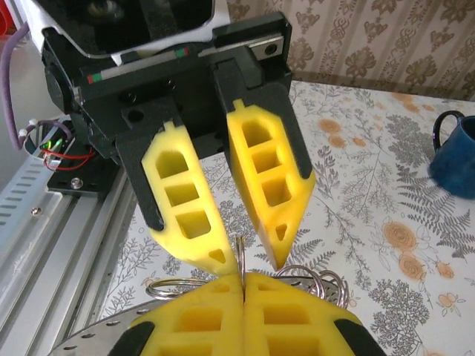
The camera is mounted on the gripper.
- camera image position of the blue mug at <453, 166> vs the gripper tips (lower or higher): higher
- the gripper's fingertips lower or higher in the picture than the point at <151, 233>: lower
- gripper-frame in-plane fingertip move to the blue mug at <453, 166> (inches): 11 right / 3 down
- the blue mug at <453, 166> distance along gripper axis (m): 0.29
